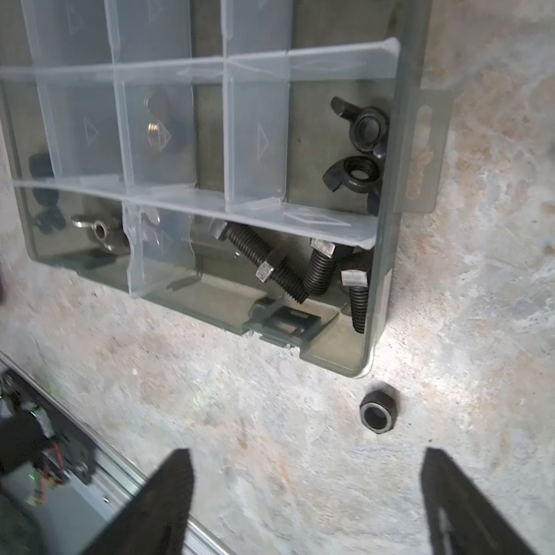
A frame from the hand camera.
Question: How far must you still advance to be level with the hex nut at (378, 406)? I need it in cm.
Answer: 8.9 centimeters

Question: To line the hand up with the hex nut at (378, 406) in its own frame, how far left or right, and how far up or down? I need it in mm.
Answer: 46 millimeters to the right, 73 millimeters down

